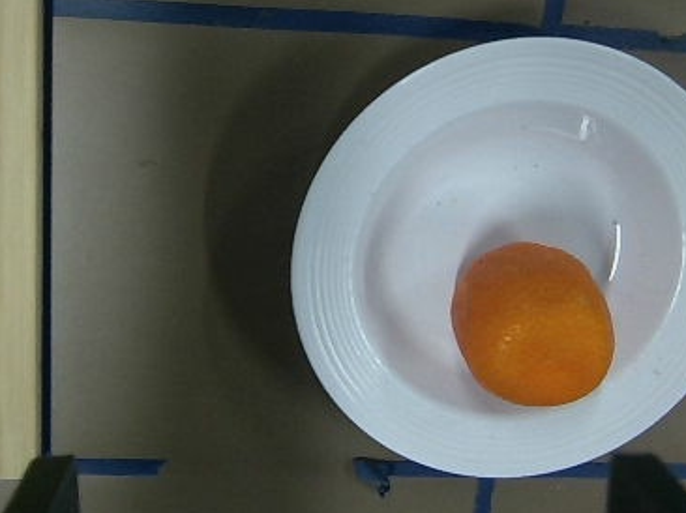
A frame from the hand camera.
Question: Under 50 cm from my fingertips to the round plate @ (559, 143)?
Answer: yes

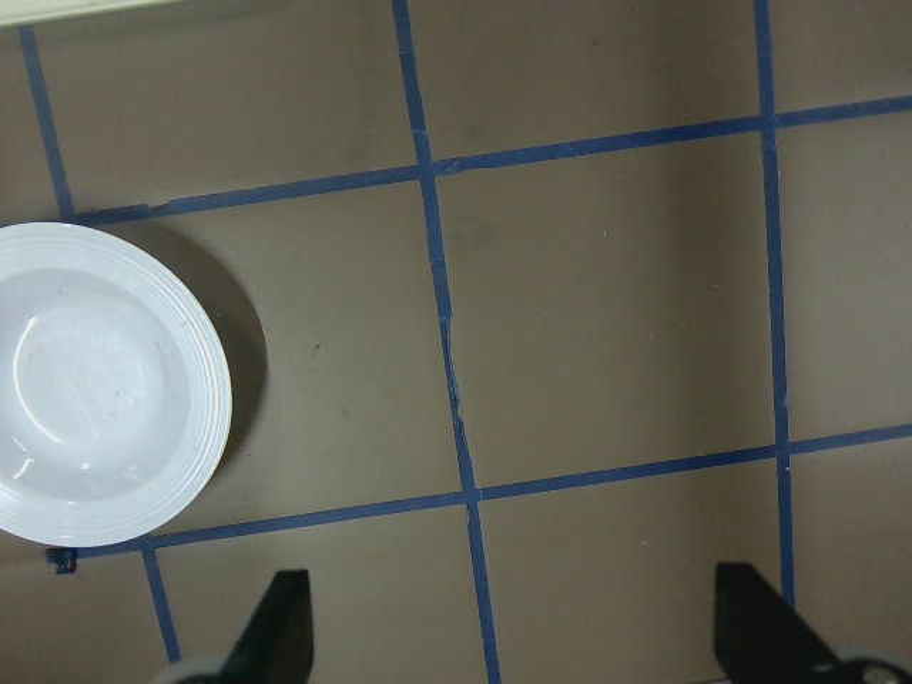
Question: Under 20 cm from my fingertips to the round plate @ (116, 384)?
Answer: no

